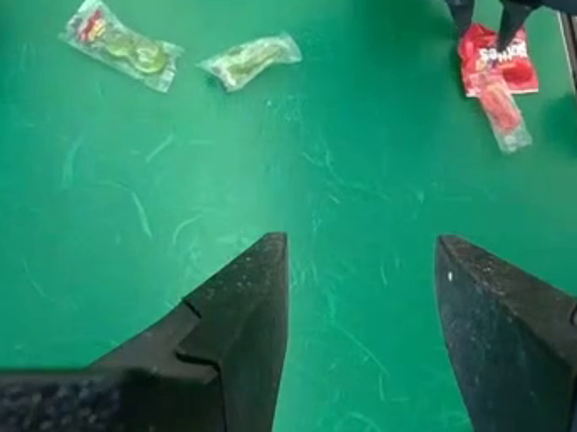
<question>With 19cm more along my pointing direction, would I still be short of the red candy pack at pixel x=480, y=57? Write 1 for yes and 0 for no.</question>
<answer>1</answer>
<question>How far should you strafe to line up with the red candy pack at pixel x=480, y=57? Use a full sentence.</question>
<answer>The left/right gap between the gripper fingers and the red candy pack at pixel x=480, y=57 measures 13.6cm right.</answer>
